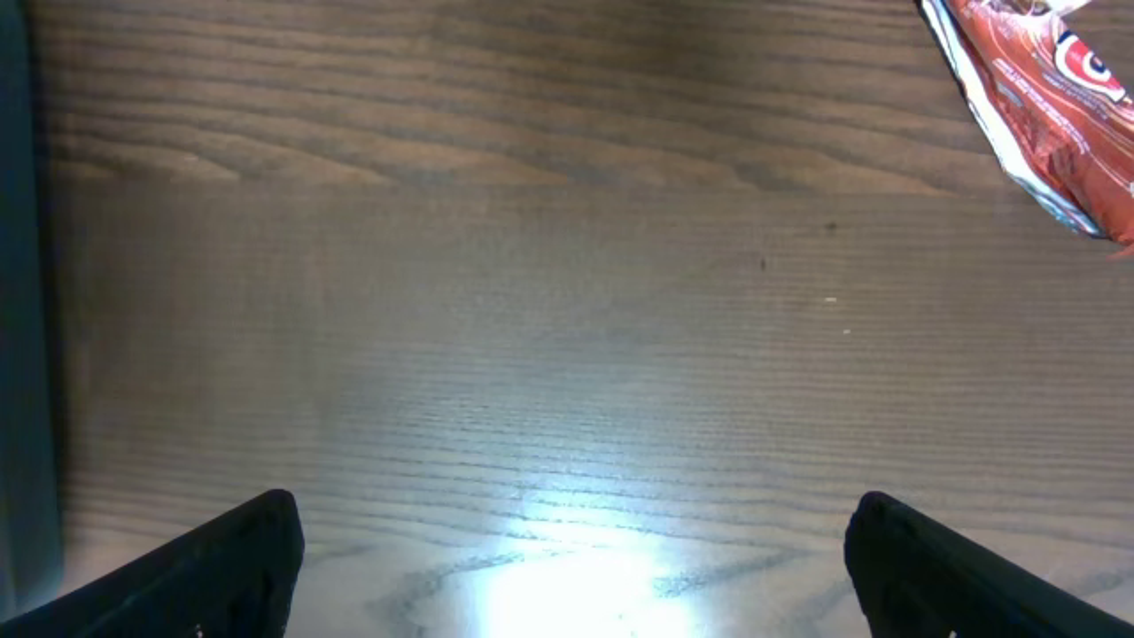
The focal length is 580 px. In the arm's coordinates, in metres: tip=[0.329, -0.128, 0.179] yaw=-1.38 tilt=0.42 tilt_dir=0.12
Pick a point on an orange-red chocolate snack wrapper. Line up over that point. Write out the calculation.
Orange-red chocolate snack wrapper: at (1046, 94)
Going straight down, the gripper lands at: (557, 376)
Error right in the image ≈ 0.231 m
Error up in the image ≈ 0.138 m
Image right, in the arm's axes = (cos(yaw), sin(yaw)) = (cos(-1.38), sin(-1.38)) = (0.190, -0.982)
Image up, in the arm's axes = (-sin(yaw), cos(yaw)) = (0.982, 0.190)
Move = error right × image right + error up × image up = 0.231 × (0.190, -0.982) + 0.138 × (0.982, 0.190) = (0.179, -0.201) m
New position = tip + move = (0.329, -0.128) + (0.179, -0.201) = (0.508, -0.329) m
Length of the move = √(0.179² + (-0.201)²) = 0.269 m
Lined up already (within 0.02 m)? 0.269 ≥ 0.02, so no
